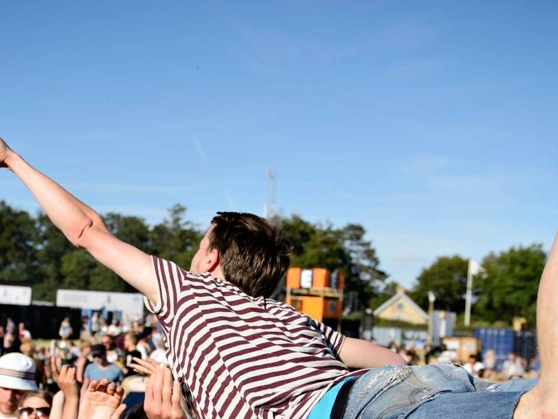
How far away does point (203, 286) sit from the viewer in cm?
262

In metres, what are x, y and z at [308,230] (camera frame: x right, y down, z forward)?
(2.81, 2.12, 70.36)

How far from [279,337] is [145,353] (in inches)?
496

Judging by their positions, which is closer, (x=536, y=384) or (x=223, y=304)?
(x=536, y=384)

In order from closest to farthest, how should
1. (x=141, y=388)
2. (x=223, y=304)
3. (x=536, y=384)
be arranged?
(x=536, y=384) → (x=223, y=304) → (x=141, y=388)

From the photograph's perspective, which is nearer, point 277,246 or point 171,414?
point 171,414

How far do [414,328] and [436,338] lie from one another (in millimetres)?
27090

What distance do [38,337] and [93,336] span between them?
26.4 ft

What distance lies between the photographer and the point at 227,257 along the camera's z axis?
2839mm

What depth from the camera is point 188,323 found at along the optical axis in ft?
8.25

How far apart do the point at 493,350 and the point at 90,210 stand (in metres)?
32.4

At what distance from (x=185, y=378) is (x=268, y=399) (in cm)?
38

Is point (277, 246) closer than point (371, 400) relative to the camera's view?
No

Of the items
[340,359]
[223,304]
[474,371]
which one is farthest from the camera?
[474,371]

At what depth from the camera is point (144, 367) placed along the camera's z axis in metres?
2.78

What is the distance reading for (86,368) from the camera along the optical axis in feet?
30.2

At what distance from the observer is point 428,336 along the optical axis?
37.9m

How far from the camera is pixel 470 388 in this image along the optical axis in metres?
2.20

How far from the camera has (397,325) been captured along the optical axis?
62.9 meters

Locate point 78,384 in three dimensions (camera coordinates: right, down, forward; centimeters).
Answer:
(-125, 109, 437)

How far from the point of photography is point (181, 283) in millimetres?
2599

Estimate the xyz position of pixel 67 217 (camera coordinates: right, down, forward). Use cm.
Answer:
(-81, 3, 274)

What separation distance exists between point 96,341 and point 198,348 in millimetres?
23584
